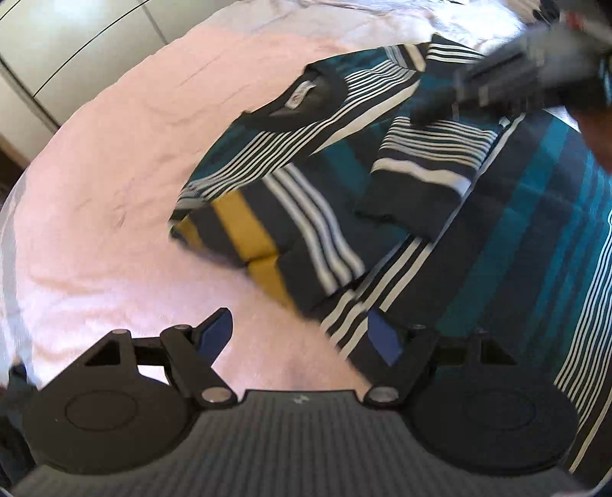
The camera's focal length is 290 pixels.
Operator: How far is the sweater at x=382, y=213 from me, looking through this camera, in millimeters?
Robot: approx. 255 millimeters
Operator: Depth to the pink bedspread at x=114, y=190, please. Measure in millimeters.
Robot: approx. 401 millimeters
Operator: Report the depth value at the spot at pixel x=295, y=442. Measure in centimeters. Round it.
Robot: approx. 5 centimeters
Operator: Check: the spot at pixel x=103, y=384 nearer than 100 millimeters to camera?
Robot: yes
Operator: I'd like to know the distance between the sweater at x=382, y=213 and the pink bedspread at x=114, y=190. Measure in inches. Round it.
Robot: approx. 17 inches
